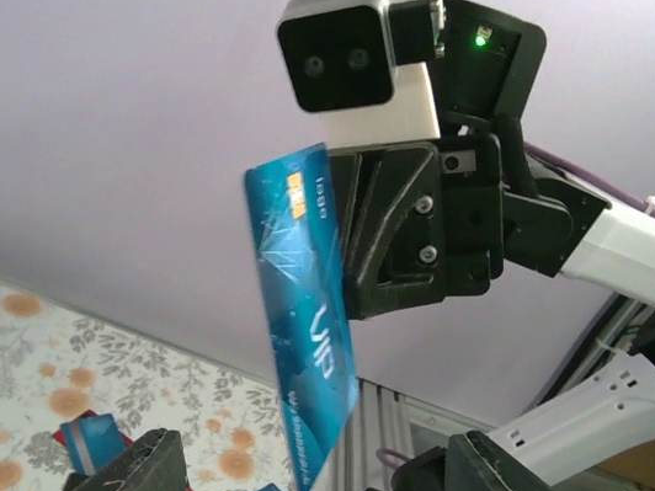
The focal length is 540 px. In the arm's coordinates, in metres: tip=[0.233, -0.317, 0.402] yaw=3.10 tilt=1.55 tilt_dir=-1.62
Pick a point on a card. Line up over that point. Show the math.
Card: at (292, 213)
Where the gripper would land: below the image
Offset right in the image ~ -0.016 m
Offset up in the image ~ 0.049 m
Image right, in the arm's axes = (cos(yaw), sin(yaw)) = (cos(3.10), sin(3.10)) = (-0.999, 0.042)
Image up, in the arm's axes = (-sin(yaw), cos(yaw)) = (-0.042, -0.999)
Move = offset right * image right + offset up * image up = -0.016 * (-0.999, 0.042) + 0.049 * (-0.042, -0.999) = (0.014, -0.050) m
Target = tip + move = (0.233, -0.317) + (0.014, -0.050) = (0.247, -0.367) m
Distance to move = sqrt(0.014**2 + (-0.050)**2) = 0.052 m
Lined up already (within 0.02 m)? 0.052 >= 0.02, so no
